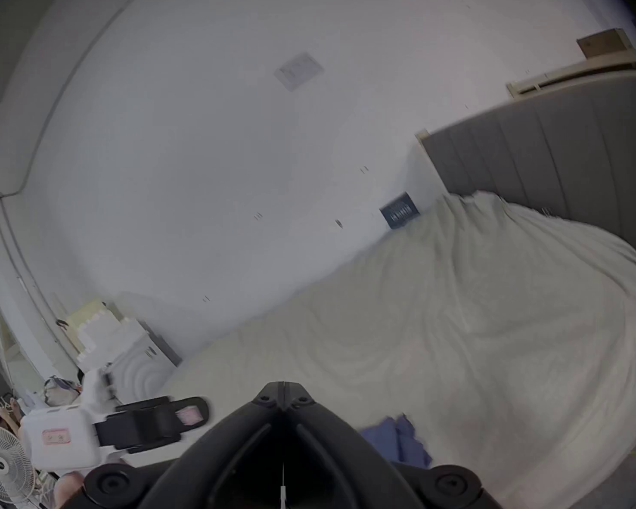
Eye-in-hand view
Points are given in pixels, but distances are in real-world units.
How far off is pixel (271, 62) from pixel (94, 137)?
1.39 meters
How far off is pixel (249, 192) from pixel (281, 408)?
1.31 meters
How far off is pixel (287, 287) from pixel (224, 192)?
0.66 meters
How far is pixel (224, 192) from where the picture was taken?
1.28 meters
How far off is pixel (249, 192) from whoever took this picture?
1.27 meters
